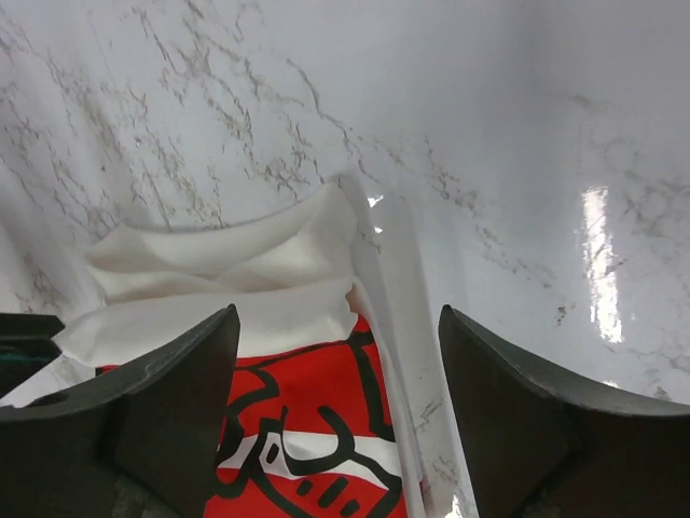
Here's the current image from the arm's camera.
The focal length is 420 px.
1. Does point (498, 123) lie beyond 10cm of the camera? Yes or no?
Yes
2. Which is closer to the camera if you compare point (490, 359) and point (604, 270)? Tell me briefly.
Point (490, 359) is nearer.
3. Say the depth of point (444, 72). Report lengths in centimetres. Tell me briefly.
Its depth is about 16.8cm.
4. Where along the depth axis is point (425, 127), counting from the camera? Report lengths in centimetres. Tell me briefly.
It's roughly 17.8cm from the lens.
